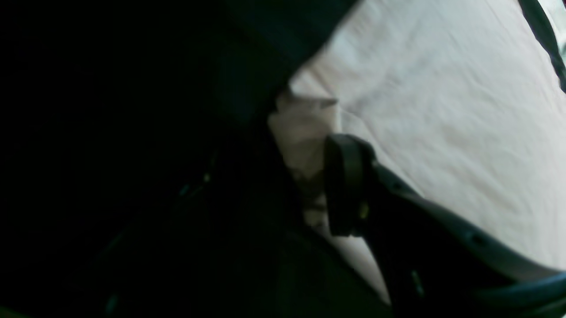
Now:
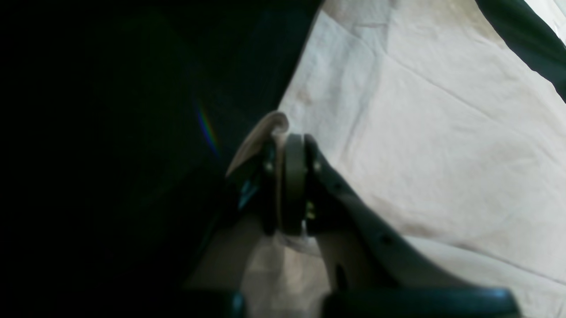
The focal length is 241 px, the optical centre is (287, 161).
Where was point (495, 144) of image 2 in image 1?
[529, 51]
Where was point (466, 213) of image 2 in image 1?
[509, 76]
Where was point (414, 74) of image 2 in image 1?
out of view
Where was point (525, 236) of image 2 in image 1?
[540, 119]
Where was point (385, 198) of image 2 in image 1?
[466, 29]
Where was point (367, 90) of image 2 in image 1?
out of view
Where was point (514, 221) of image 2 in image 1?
[535, 104]
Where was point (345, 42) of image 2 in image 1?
out of view
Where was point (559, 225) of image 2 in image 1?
[560, 131]
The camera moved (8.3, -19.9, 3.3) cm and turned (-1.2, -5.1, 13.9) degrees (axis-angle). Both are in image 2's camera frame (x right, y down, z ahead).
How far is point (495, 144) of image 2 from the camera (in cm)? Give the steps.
In image 1: (529, 51)
Lens distortion: too large to triangulate
Depth by eye: about 23.0 cm
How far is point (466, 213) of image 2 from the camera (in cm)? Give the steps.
In image 1: (509, 76)
Lens distortion: small
Without the rotation = (509, 76) rotated by (1.2, 5.1, -13.9) degrees = (523, 4)
Disparity in y = 4 - 213 = -209 px
Pixels from centre = 4 - 161 = -157 px
Depth = (focal length * move down - pixels from centre * move ahead) / disparity = (241 * (-19.9) - (-157) * 3.3) / (-209) = (-4795.9 - (-518.1)) / (-209) = -4277.8 / (-209) = 20.5 cm
